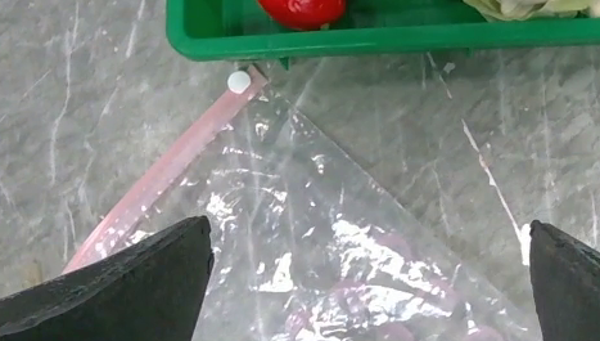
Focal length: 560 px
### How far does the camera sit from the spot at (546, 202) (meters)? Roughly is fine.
Around 0.35 m

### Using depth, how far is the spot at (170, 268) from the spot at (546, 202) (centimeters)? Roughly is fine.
Around 30 cm

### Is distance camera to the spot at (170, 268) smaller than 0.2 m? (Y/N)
Y

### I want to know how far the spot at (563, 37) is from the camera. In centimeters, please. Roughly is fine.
Around 30 cm

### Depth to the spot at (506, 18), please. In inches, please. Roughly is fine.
Around 13 in

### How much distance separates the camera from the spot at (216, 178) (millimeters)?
Around 398 mm

